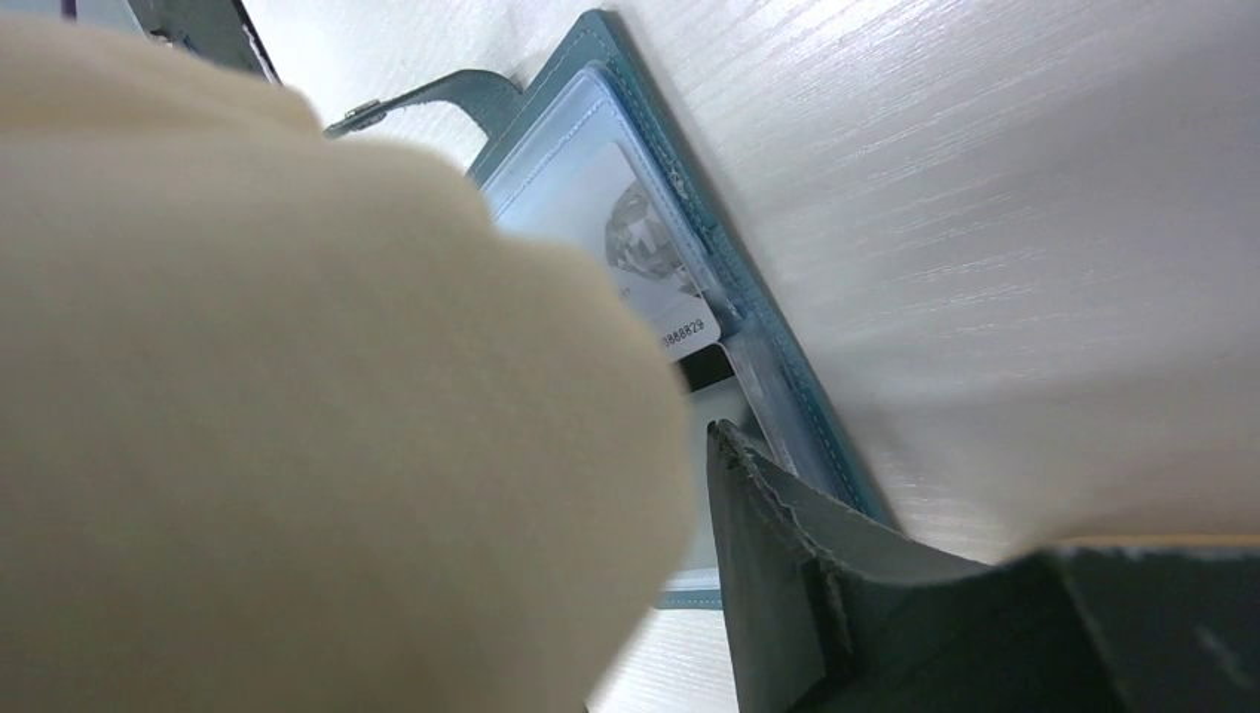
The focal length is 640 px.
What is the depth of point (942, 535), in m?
0.14
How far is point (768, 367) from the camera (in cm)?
15.2
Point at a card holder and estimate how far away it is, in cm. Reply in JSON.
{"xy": [589, 177], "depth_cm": 16.1}
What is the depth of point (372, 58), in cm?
22.1
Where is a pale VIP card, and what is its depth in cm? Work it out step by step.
Location: (596, 214)
Edge pixels: (567, 184), (718, 337)
Span in the image = √((718 − 567)² + (337 − 184)²) = 215 px
Real span ≈ 5.6 cm
Distance = focal length × real span ÷ span in the image = 640 × 5.6 ÷ 215 = 16.7 cm
